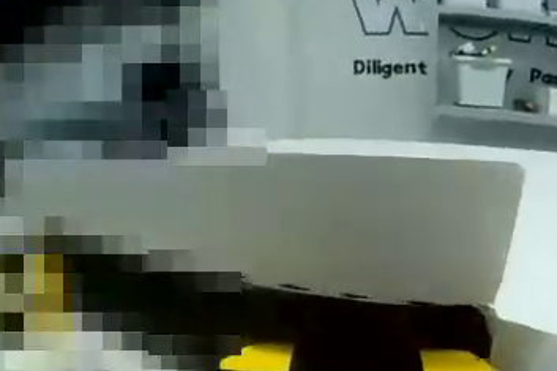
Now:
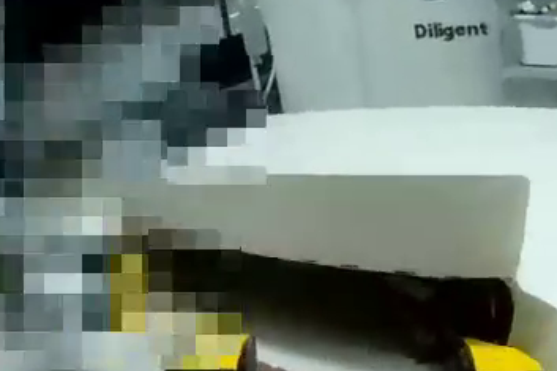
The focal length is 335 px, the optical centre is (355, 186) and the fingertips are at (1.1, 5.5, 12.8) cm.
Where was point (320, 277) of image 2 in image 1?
[258, 303]
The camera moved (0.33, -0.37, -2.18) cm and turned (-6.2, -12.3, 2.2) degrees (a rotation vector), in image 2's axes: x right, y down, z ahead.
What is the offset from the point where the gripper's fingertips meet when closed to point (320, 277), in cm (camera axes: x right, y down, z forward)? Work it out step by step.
Match in image 1: (258, 303)
Lens distortion: too large to triangulate
Depth ≈ 18.0 cm
Right of the camera ≈ -1.9 cm
Down from the camera ≈ 5.1 cm
Offset = (right, down, depth) - fingertips = (-1.9, 5.1, 18.0) - (1.1, 5.5, 12.8) = (-3.0, -0.4, 5.2) cm
Would the fingertips close on that exact spot? no
